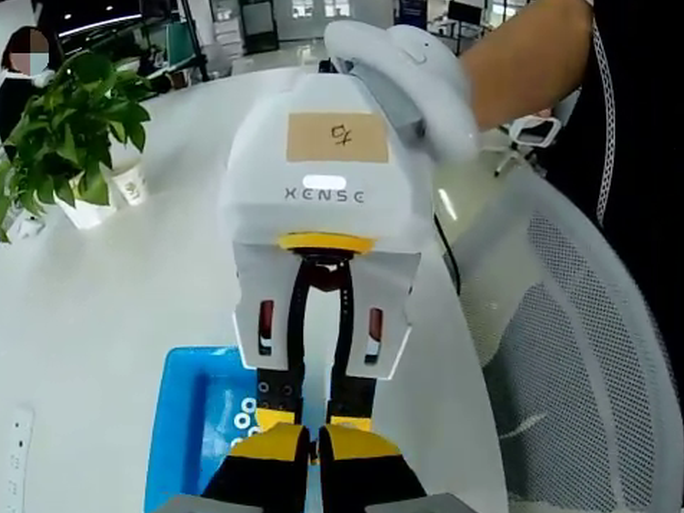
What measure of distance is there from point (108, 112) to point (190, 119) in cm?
56.4

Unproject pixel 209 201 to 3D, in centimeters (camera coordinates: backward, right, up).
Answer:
(-48.7, -22.8, 10.0)

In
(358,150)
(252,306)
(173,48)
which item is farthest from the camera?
(173,48)

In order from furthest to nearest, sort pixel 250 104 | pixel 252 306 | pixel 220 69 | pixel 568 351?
pixel 220 69
pixel 250 104
pixel 568 351
pixel 252 306

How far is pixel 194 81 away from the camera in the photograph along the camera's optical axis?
7.881 ft

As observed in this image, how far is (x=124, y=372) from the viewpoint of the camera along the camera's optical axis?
26.7 cm

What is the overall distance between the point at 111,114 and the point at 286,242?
19.05 inches

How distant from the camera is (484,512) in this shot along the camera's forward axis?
178 mm

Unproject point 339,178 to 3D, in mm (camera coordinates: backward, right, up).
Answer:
(-69, 0, 18)

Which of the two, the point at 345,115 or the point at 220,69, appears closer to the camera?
the point at 345,115

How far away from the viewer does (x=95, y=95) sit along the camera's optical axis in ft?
1.064

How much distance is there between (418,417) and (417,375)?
0.142 feet

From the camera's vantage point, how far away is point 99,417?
0.733ft

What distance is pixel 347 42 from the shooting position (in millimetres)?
76

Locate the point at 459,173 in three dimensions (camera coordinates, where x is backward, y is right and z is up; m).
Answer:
(-1.954, 0.819, 0.590)

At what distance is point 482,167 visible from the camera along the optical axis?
2.031 meters

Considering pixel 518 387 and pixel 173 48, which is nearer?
pixel 518 387

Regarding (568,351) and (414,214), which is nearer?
(414,214)

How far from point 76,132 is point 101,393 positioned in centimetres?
39.5

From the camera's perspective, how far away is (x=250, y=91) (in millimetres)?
1014

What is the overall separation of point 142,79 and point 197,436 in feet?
1.961

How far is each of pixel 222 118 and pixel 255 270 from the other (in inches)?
33.77

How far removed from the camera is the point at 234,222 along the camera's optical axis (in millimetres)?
76
